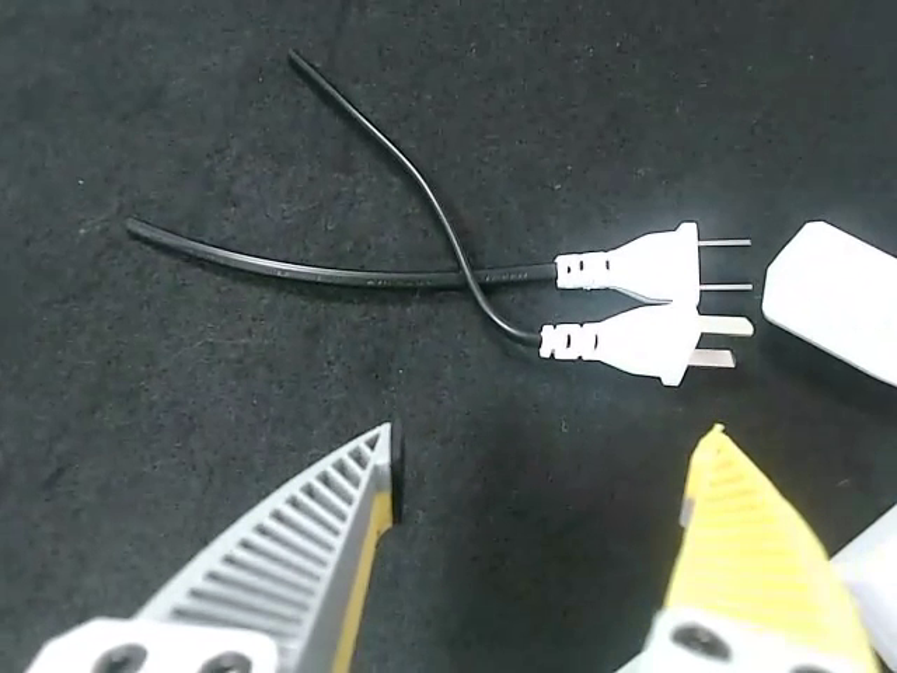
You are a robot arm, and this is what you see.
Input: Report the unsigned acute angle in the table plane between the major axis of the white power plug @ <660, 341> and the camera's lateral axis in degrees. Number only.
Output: 0
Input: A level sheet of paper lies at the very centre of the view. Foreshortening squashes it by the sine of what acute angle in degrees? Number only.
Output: 74
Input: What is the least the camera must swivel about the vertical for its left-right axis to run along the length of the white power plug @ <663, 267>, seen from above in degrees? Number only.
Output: 2
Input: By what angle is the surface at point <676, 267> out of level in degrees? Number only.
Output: 17
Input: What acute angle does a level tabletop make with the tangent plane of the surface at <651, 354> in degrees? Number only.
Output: 48
